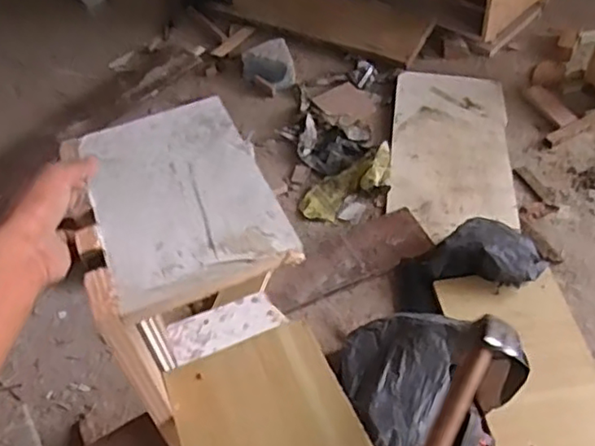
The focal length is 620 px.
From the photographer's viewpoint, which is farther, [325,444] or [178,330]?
[178,330]

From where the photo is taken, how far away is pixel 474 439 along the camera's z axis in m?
0.929

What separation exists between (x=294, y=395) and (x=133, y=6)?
1.712 m

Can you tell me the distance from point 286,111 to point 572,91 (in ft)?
2.309

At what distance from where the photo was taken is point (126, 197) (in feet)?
1.829

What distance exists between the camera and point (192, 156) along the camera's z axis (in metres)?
0.596

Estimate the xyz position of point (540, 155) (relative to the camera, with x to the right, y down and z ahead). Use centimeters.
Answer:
(54.8, -15.3, 139.7)

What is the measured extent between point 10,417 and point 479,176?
3.430 ft

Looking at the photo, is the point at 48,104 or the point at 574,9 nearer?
the point at 48,104

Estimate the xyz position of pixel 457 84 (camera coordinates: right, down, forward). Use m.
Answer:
(0.399, -0.345, 1.562)

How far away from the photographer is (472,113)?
1500 millimetres

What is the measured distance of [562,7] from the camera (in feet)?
6.069

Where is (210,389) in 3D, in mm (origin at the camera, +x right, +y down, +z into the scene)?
(-83, 159, 586)

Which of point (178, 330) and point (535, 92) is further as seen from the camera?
point (535, 92)

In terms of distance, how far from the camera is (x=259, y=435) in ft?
1.774

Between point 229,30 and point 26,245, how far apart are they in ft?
4.948

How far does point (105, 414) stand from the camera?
3.440 feet

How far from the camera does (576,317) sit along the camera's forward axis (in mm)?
1125

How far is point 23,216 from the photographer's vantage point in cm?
44.5

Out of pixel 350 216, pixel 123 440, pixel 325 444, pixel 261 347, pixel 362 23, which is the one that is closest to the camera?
pixel 325 444

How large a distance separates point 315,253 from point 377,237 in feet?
0.422

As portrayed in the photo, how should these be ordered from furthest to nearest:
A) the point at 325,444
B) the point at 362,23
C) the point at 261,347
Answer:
the point at 362,23
the point at 261,347
the point at 325,444

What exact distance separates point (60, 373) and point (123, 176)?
0.695m
